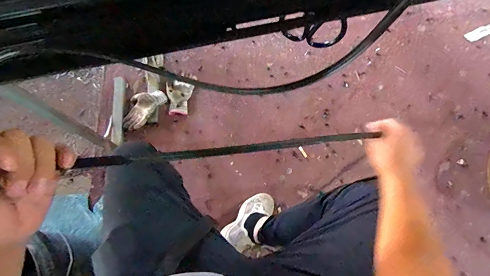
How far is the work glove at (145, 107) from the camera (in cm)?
122.4
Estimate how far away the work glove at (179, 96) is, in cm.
125.0
